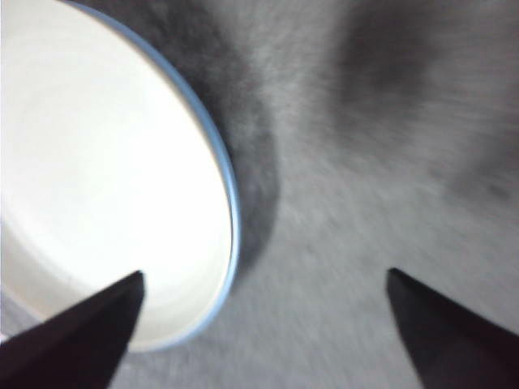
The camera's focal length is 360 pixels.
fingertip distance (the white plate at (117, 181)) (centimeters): 13.0
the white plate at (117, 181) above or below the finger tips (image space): above
